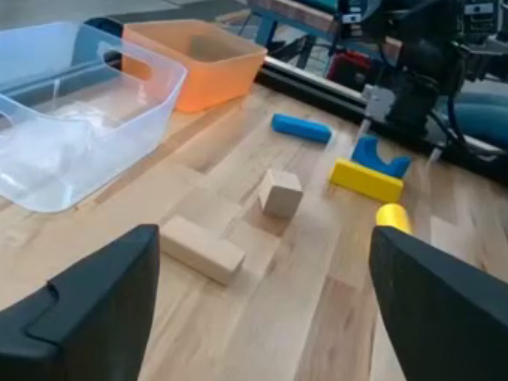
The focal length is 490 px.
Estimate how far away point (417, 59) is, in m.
0.60
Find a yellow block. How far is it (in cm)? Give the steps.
Position in the image: (365, 181)
Edge pixels: (334, 169), (400, 194)
Apparent span = √((400 - 334)² + (194 - 169)²) = 71 px
Real span ≈ 7.5 cm
Distance from the camera = focal length · real span / apparent span = 490 · 7.5 / 71 = 51.8 cm
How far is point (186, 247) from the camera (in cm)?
33.8
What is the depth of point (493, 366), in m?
0.07
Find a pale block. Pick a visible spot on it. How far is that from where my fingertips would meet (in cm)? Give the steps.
Where the fingertips would meet: at (275, 250), depth ≈ 11.0 cm
Pale block: at (208, 253), depth ≈ 33.7 cm
Ahead = object depth - fingertip depth = 33.7 - 11.0 = 22.7 cm
Right of the fingertips ≈ -2.5 cm
Down from the fingertips ≈ 4.2 cm
Straight-line distance = √(ahead² + right² + down²) = √(22.7² + (-2.5)² + 4.2²) = 23.2 cm
